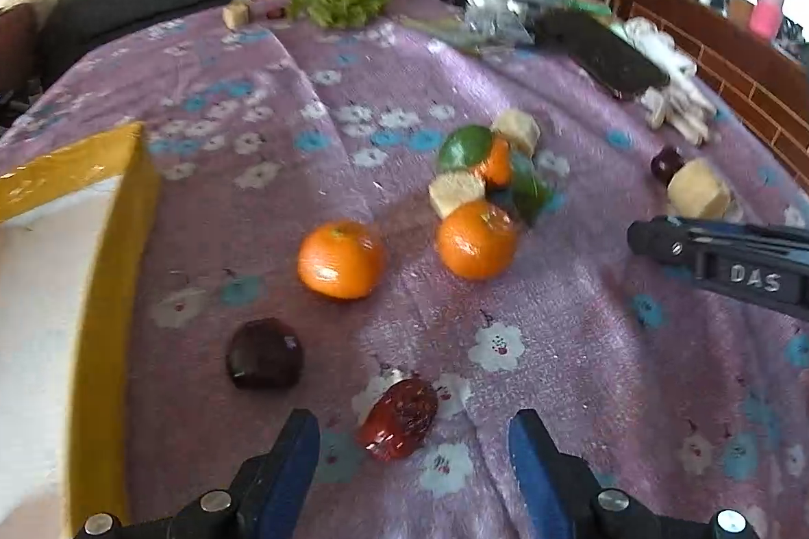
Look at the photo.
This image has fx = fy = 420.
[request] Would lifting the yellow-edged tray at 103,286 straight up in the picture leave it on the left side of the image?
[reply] yes
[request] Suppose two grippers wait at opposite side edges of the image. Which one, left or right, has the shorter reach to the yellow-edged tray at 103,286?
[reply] left
